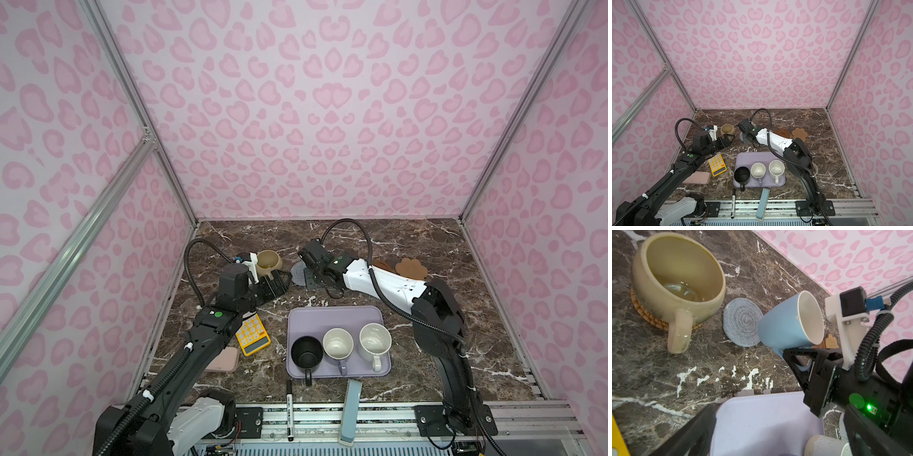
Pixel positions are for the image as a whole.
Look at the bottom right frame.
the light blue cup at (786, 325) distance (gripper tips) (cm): 12.4
